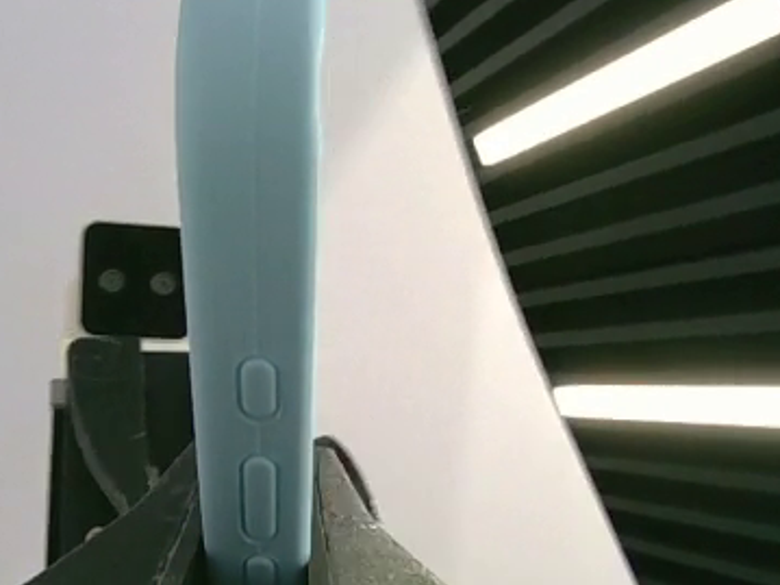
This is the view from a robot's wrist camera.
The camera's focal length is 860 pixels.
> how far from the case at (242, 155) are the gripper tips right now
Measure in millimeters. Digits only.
85
